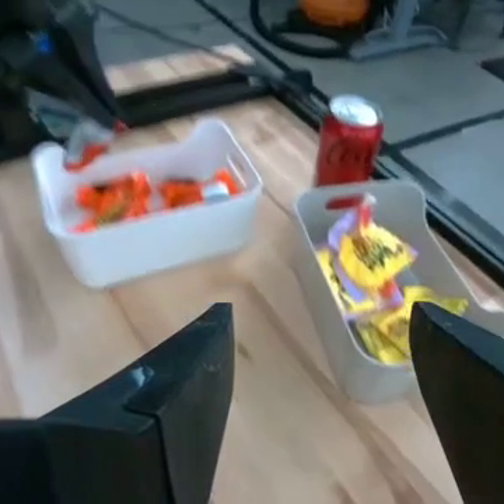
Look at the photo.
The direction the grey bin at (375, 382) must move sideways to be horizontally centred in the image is left.
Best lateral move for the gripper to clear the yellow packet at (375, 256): left.
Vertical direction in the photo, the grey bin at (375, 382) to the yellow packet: up.
